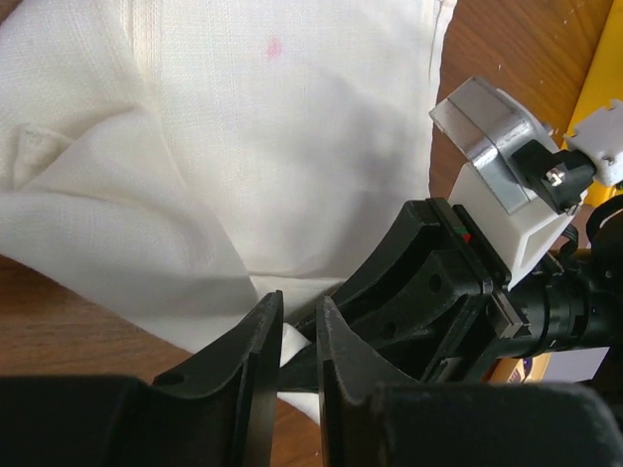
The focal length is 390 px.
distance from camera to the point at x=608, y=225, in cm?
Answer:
~17.5 centimeters.
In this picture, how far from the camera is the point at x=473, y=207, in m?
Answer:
~0.170 meters.
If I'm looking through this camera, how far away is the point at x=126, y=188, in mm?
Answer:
~132 millimeters.
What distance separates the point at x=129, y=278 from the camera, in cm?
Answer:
~13.5 centimeters.
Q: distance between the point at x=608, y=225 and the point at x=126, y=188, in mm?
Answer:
~205 millimeters.
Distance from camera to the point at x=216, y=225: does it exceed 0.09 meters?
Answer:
Yes.
